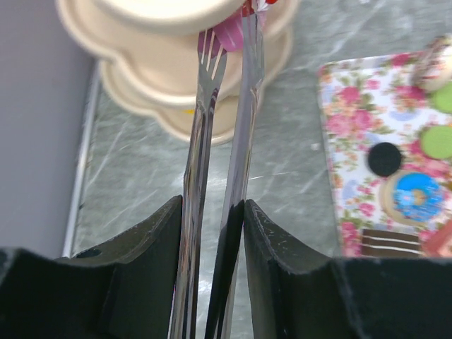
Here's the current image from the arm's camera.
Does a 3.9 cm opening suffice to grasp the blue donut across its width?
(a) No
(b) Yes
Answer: a
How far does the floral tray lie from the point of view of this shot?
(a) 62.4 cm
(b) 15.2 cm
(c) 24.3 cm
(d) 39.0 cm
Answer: d
